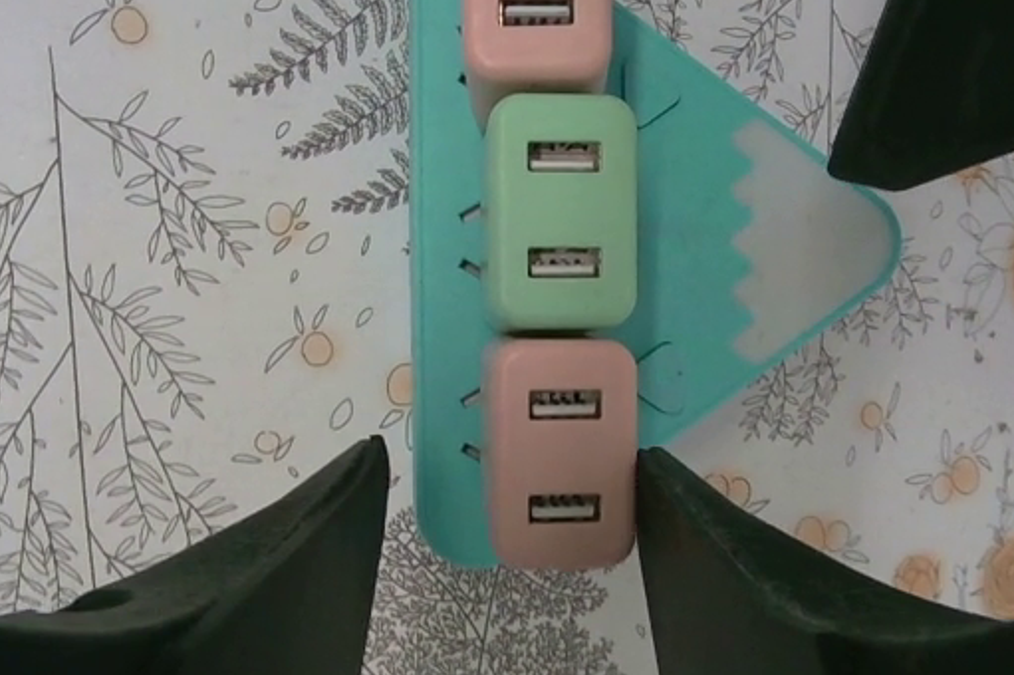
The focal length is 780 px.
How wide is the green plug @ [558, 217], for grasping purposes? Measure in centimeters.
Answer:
I'd put it at 2.6 centimeters.
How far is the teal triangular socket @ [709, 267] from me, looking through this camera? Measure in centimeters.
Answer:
Roughly 18.1 centimeters from the viewpoint.
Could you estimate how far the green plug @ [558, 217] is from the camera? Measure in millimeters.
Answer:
Maybe 132 millimeters.
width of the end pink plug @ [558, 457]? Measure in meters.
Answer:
That'd be about 0.026 meters.
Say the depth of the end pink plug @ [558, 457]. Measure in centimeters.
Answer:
The camera is 13.3 centimeters from the end pink plug @ [558, 457].
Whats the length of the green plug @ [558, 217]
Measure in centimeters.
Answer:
Approximately 3.9 centimeters.
